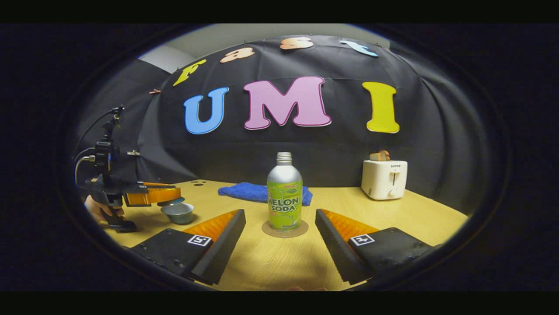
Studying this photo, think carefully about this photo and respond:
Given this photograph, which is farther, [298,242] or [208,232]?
[298,242]

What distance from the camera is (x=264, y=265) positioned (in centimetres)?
15.9

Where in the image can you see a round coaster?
[284,234]

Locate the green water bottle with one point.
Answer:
(284, 194)

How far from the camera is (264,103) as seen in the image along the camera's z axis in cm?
57.3

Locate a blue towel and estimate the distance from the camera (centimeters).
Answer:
[244, 191], 51.1 centimeters

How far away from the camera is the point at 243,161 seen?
25.68 inches

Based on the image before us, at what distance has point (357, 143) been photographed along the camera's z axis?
1.793 feet

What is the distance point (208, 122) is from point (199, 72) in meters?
0.42

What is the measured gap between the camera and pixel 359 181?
598 millimetres

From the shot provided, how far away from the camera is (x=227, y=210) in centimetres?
37.9

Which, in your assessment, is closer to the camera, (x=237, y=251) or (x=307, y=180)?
(x=237, y=251)

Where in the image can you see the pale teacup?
(177, 213)

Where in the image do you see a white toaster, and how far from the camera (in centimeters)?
(383, 178), 39.1 centimeters

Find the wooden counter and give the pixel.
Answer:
(392, 218)

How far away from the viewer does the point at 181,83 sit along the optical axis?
0.61 metres

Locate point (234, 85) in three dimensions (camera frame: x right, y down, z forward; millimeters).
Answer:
(-233, -436, 585)

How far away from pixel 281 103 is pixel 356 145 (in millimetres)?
395

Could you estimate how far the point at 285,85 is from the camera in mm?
544

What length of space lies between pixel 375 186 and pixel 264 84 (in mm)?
675

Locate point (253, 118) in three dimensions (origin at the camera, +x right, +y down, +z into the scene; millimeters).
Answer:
(-120, -217, 595)

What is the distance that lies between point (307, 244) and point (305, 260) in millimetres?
50
